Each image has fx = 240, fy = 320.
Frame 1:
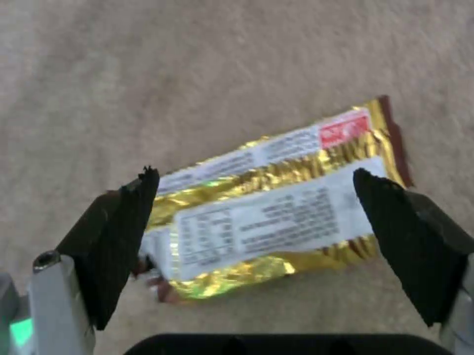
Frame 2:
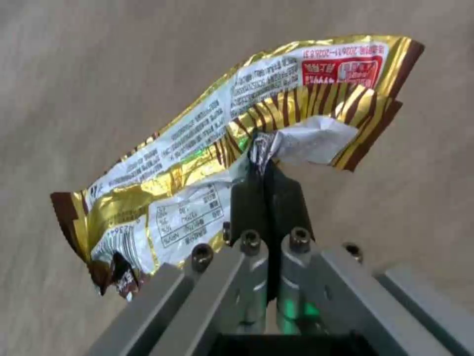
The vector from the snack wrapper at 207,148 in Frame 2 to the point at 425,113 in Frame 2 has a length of 155 mm.
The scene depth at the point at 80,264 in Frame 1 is 70 mm.
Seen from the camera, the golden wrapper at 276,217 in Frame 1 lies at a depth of 138 mm.
